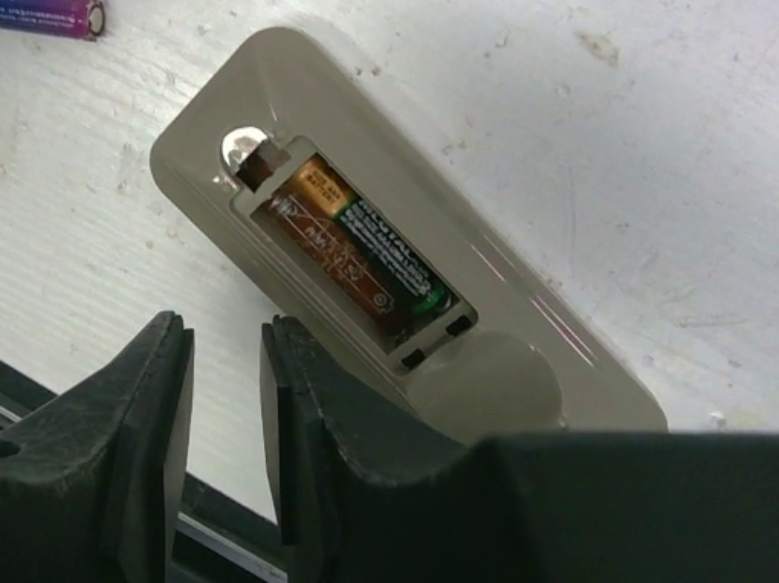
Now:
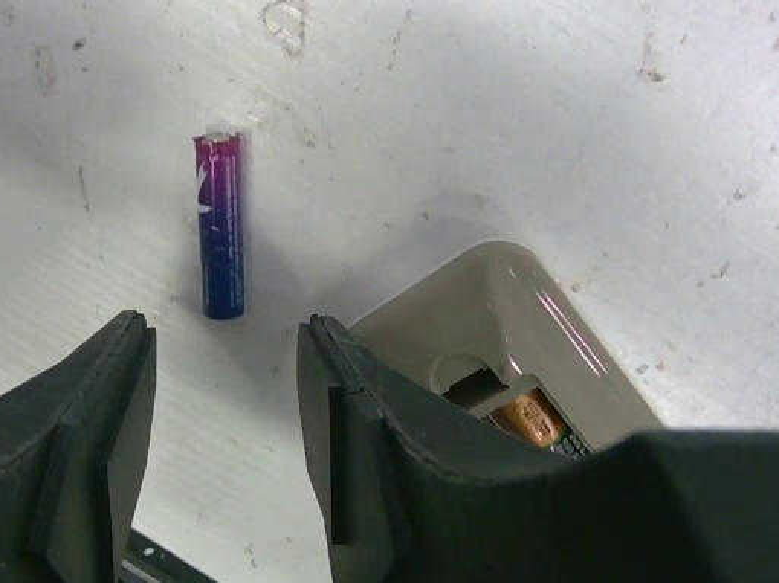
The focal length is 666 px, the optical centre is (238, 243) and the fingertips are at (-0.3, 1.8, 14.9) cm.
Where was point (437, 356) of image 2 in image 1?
[224, 132]
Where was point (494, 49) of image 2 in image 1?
out of view
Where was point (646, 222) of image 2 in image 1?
out of view
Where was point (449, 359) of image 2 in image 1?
[235, 134]
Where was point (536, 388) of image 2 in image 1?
[316, 154]
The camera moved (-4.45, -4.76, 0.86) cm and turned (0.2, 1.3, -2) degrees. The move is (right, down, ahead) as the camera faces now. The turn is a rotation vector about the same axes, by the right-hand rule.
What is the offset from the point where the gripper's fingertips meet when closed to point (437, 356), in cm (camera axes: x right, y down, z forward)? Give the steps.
Same point in image 1: (224, 132)
Lens distortion: small
Without the rotation = (224, 132) rotated by (-0.2, -1.3, 2) degrees = (213, 134)
Parallax in x = 213 - 437 = -224 px
Pixels from centre = 213 - 238 = -25 px
Depth = (focal length * move right - pixels from centre * move ahead) / parallax = (666 * (-4.45) - (-25) * 0.86) / (-224) = (-2963.7 - (-21.5)) / (-224) = -2942.2 / (-224) = 13.1 cm
Right of the camera = (x - centre x) * depth / focal length = (437 - 238) * 13.1 / 666 = 3.9 cm
Down from the camera = (y - centre y) * depth / focal length = (356 - 243) * 13.1 / 666 = 2.2 cm
Offset = (right, down, depth) - fingertips = (3.9, 2.2, 13.1) - (-0.3, 1.8, 14.9) = (4.2, 0.4, -1.8) cm
Between the fingers? maybe
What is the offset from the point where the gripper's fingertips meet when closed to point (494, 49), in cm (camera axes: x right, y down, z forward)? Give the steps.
Same point in image 1: out of view, so can't triangulate
Estimated depth: about 13.4 cm
Right of the camera = (x - centre x) * depth / focal length = (494 - 238) * 13.4 / 666 = 5.2 cm
Down from the camera = (y - centre y) * depth / focal length = (49 - 243) * 13.4 / 666 = -3.9 cm
Offset = (right, down, depth) - fingertips = (5.2, -3.9, 13.4) - (-0.3, 1.8, 14.9) = (5.5, -5.7, -1.5) cm
Between the fingers? no
